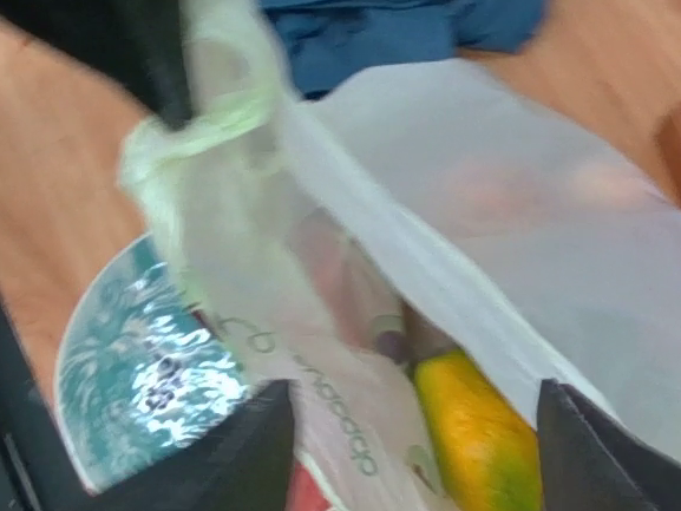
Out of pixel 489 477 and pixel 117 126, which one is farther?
pixel 117 126

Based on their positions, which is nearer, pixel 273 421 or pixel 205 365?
pixel 273 421

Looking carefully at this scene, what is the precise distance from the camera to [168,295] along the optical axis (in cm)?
51.6

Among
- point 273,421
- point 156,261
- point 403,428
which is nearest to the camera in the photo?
point 273,421

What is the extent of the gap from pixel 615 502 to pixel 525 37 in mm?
511

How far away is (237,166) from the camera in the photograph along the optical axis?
33.0 centimetres

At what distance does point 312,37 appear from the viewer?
1.810 feet

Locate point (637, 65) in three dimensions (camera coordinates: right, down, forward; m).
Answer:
(0.217, -0.138, 0.544)

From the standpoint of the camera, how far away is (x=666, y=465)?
9.4 centimetres

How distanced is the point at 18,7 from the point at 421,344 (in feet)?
0.921

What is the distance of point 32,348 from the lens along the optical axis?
0.530m

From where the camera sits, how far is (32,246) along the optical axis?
21.80 inches

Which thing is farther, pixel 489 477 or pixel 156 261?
pixel 156 261

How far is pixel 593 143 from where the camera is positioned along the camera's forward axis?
1.513 ft

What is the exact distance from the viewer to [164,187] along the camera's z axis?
31.9cm

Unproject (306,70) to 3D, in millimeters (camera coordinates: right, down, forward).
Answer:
(-21, -125, 532)

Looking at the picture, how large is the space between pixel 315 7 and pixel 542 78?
16.9 centimetres

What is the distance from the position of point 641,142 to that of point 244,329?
1.068 ft

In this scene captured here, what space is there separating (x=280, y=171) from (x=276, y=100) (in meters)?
0.038

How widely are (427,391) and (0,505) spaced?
0.287 m

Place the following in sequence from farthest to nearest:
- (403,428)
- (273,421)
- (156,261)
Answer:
(156,261) → (403,428) → (273,421)

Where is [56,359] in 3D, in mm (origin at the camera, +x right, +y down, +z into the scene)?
(-188, 70, 525)

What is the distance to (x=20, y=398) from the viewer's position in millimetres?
526
